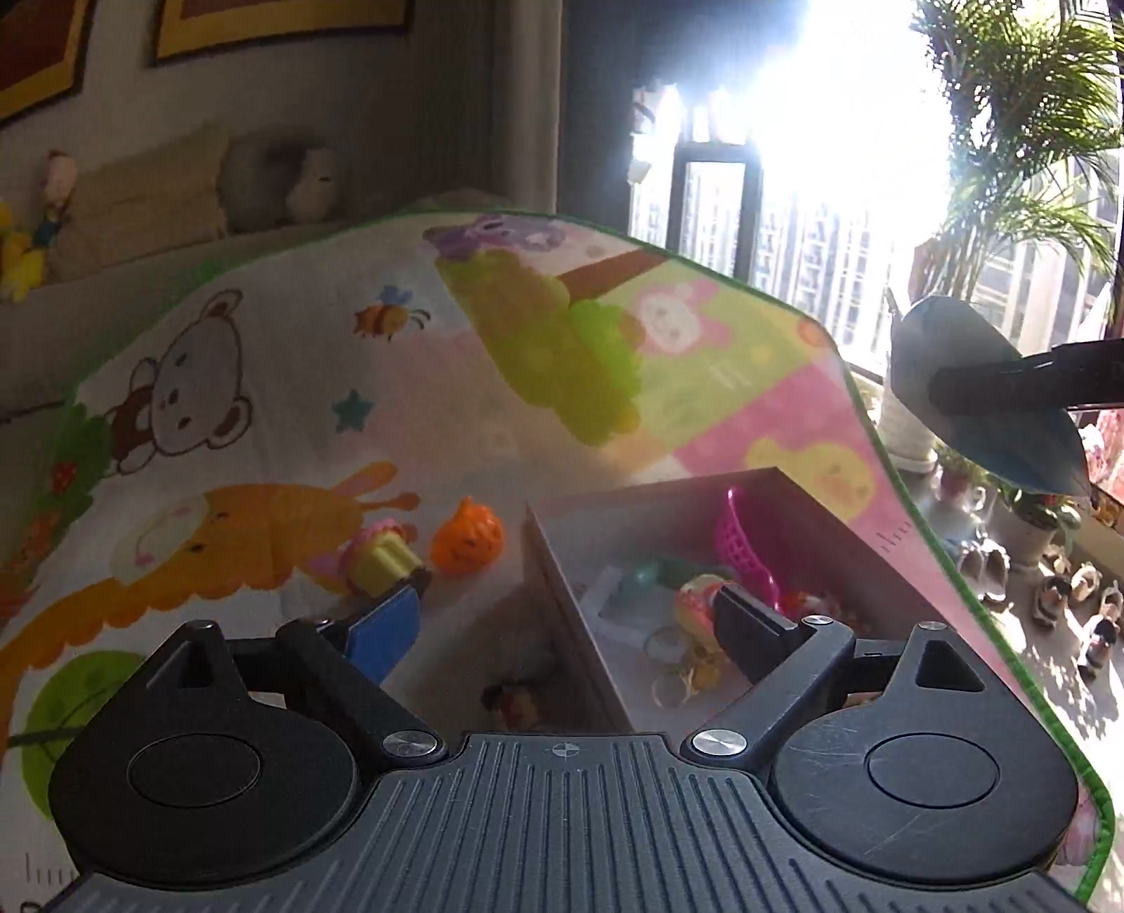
If you faced the camera, which of your ears, left or right, would be farther from the pink basket at pixel (744, 548)? Answer in JSON.
=> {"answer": "right"}
Is the pixel column number of the pink basket at pixel (744, 548) lower than that of the image's centre column? Answer in JSON.
=> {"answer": "no"}
